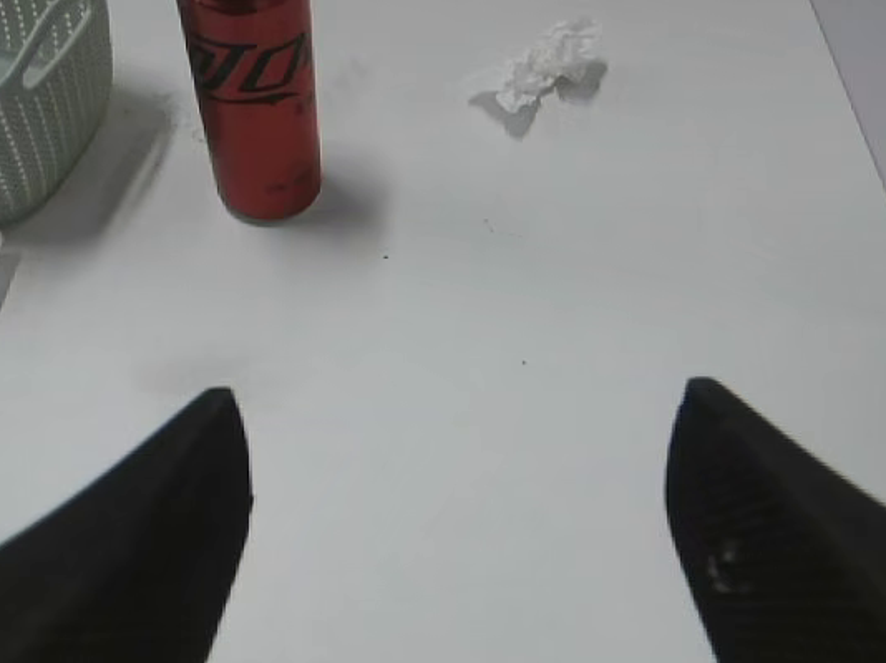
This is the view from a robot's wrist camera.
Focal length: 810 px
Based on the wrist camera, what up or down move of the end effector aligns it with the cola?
Moving 0.6 cm up aligns it.
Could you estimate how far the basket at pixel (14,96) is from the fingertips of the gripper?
My estimate: 33.9 cm.
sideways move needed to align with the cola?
About 8.9 cm left, I think.
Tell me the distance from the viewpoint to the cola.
Somewhere near 36.4 cm.
